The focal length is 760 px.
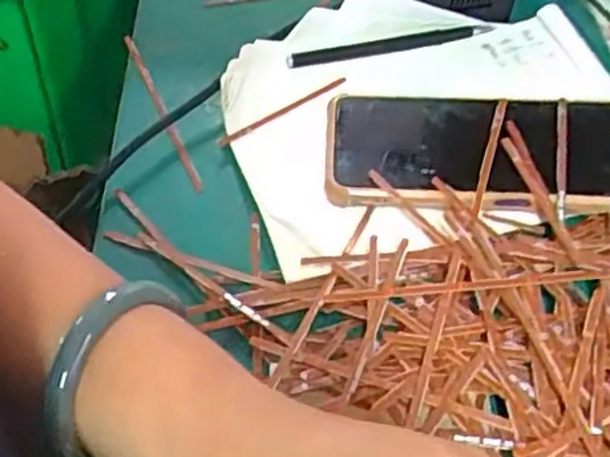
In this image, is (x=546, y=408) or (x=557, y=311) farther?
(x=557, y=311)

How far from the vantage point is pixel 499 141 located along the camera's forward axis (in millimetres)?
406

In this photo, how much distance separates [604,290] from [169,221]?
0.21 metres

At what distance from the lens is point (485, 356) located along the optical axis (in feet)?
1.04

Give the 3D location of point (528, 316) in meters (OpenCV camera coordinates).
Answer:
(0.094, 0.037, 0.330)

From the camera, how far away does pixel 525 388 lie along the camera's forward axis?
1.035ft

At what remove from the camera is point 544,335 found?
1.054ft

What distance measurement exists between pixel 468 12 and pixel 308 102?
0.391 feet

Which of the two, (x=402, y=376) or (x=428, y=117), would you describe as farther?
(x=428, y=117)

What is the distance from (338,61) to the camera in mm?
461

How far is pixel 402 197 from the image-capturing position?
382 millimetres

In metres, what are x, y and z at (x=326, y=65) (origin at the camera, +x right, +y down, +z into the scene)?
(0.012, -0.097, 0.460)

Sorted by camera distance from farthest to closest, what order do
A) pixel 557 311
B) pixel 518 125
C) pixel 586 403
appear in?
pixel 518 125
pixel 557 311
pixel 586 403

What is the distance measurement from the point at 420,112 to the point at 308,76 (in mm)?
77

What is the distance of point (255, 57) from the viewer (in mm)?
442

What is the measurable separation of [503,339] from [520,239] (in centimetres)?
6.0

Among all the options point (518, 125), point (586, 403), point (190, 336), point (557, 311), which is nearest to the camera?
point (190, 336)

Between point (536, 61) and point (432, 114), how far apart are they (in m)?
0.09

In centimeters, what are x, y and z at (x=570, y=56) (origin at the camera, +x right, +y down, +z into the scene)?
(15.4, -10.0, 46.3)

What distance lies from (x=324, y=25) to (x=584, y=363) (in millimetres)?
245

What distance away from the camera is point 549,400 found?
310 mm

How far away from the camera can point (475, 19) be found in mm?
478

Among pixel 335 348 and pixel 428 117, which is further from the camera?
pixel 428 117
